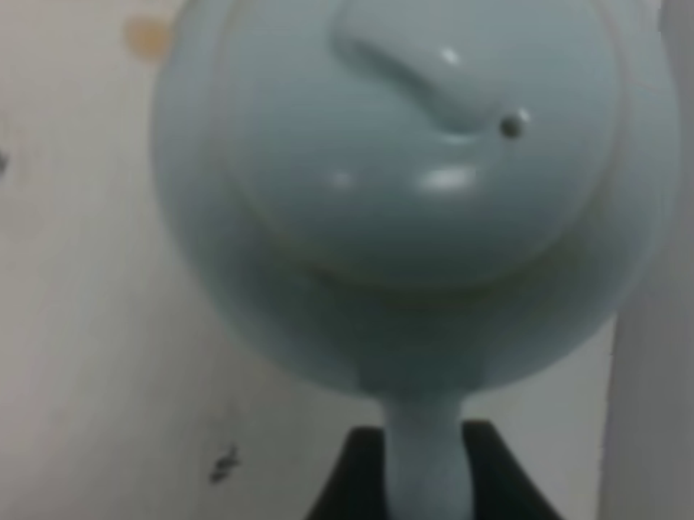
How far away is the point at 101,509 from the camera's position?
249mm

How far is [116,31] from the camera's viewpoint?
228 mm

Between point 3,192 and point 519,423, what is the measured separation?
219 millimetres

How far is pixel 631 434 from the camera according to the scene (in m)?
0.399

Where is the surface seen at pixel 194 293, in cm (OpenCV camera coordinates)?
(-4.4, 1.0, 25.5)

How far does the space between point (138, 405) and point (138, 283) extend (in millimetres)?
34

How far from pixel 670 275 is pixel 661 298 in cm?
1.2

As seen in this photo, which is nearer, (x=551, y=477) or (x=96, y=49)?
(x=96, y=49)

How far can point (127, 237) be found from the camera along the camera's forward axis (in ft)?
0.786

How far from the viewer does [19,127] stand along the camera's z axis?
0.218 meters

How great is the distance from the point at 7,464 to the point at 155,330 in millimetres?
49

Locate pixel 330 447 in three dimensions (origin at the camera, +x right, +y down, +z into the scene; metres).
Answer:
(-0.005, 0.062, 0.295)

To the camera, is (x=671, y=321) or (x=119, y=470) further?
(x=671, y=321)

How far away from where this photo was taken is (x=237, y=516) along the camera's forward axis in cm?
27.6

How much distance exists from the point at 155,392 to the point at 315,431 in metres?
0.061

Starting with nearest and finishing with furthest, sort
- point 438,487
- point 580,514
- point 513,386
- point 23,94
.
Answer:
1. point 438,487
2. point 23,94
3. point 513,386
4. point 580,514

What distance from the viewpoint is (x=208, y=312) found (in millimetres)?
258

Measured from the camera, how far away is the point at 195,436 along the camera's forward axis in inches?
10.35

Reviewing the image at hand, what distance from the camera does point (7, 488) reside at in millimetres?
232

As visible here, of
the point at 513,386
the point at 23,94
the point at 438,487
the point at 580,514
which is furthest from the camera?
the point at 580,514

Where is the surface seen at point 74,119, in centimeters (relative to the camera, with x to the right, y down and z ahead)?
(-6.8, -3.5, 22.5)

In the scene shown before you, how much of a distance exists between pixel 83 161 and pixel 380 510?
15.7cm

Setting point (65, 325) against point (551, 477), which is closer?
point (65, 325)
